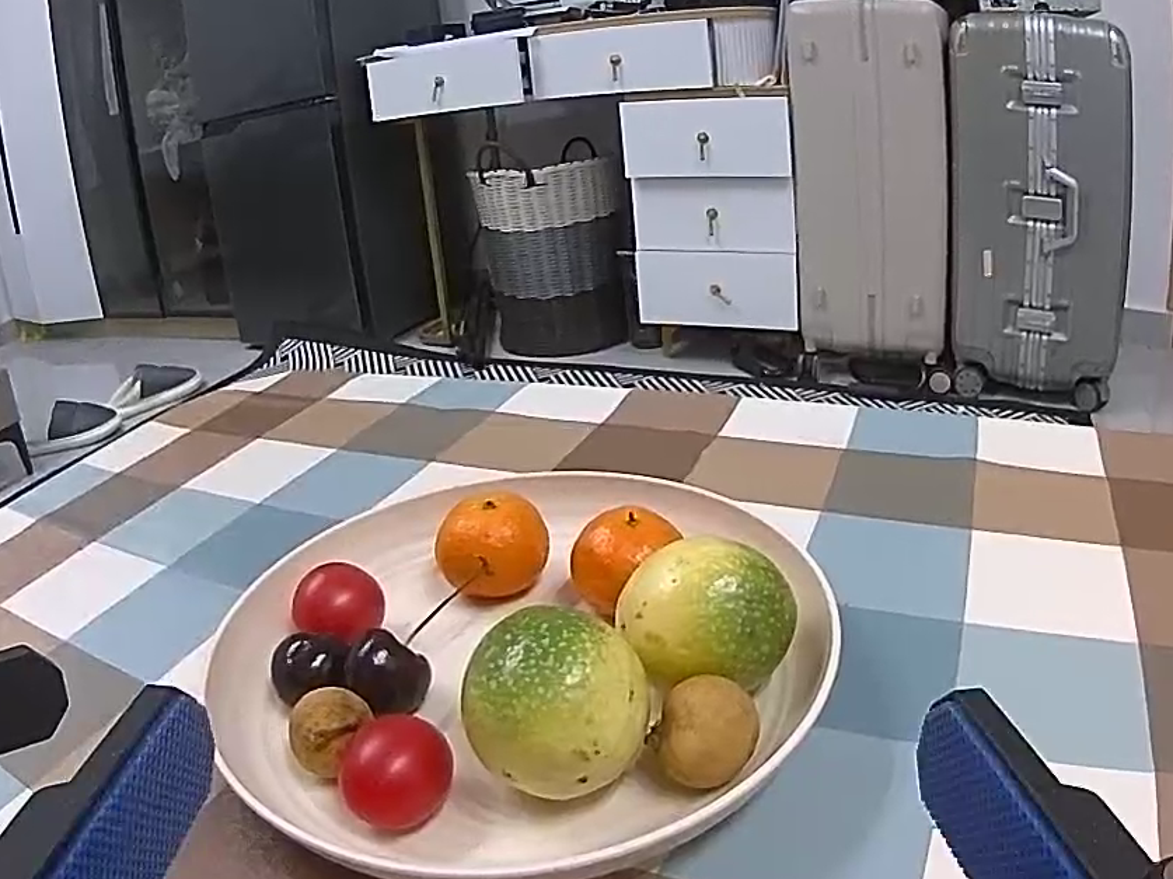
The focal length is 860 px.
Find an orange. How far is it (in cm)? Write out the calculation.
Location: (491, 548)
Edge pixels: (435, 546), (548, 546)
Size in pixels = 548 − 435 = 113 px
True size ≈ 4.3 cm
Depth = focal length × true size / size in pixels = 860 × 4.3 / 113 = 32.7 cm
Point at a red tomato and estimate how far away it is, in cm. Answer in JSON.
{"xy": [397, 770], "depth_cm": 22.2}
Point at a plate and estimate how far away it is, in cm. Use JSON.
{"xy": [491, 839], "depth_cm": 22.8}
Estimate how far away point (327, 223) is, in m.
2.165
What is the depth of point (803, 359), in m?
1.860
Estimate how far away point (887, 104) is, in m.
1.496
